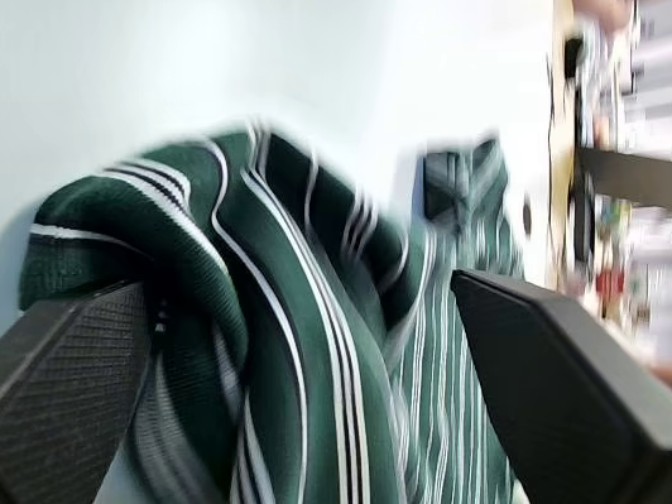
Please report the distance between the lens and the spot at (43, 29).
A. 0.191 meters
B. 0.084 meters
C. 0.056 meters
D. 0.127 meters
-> B.
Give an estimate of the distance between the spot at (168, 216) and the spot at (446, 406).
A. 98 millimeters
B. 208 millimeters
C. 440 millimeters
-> B.
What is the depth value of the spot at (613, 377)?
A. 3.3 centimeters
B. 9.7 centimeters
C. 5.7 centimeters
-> C.
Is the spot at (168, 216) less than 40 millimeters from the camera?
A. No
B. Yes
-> A.
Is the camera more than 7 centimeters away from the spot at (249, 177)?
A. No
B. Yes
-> B.
